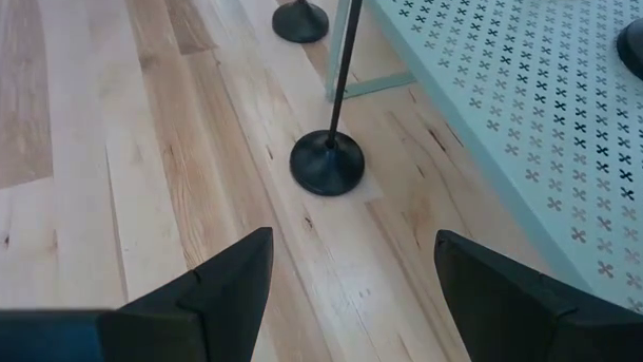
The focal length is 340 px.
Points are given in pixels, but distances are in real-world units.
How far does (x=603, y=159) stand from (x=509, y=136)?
4.7 centimetres

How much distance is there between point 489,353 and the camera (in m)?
0.08

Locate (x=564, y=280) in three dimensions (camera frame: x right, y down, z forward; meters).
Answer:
(0.103, 0.042, 0.143)

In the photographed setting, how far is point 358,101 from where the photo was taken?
35.6 centimetres

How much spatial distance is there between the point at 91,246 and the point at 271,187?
0.14 metres

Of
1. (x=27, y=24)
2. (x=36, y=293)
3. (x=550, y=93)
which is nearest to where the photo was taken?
(x=550, y=93)

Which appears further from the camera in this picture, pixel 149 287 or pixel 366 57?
pixel 366 57

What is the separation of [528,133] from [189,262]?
0.24 m

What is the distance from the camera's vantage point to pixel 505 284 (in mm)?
72

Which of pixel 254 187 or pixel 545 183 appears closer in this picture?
pixel 545 183

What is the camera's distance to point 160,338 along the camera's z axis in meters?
0.05

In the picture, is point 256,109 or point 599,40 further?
point 256,109

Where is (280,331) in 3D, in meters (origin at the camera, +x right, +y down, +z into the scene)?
(-0.028, 0.106, 0.240)

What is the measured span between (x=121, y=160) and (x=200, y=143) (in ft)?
0.23

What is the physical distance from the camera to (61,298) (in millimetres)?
242

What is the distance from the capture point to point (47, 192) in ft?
0.92

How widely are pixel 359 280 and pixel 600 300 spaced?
0.676 ft

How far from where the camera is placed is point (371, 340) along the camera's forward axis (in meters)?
0.24

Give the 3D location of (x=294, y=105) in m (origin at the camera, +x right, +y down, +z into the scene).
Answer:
(-0.027, -0.076, 0.347)

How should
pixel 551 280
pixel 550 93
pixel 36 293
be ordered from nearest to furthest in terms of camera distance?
pixel 551 280
pixel 550 93
pixel 36 293

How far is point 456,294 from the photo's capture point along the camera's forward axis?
92mm

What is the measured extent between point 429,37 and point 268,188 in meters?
0.17

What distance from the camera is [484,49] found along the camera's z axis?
205 mm
